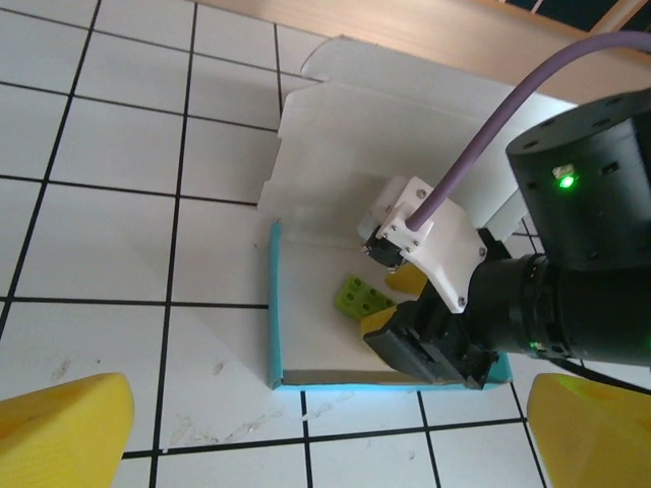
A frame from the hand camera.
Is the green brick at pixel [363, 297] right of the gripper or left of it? right
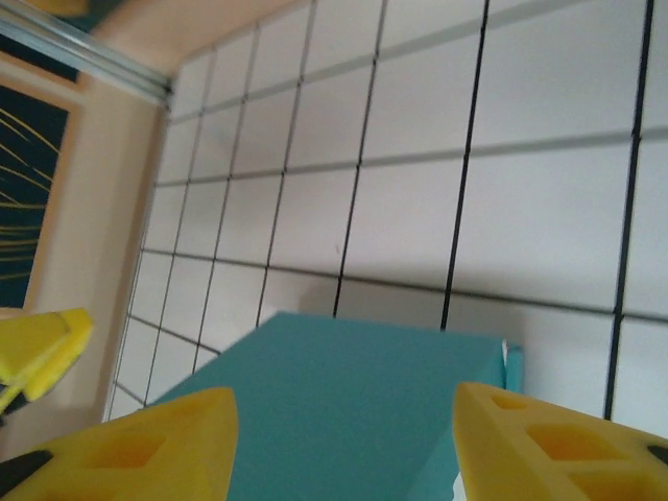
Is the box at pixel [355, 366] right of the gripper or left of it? right
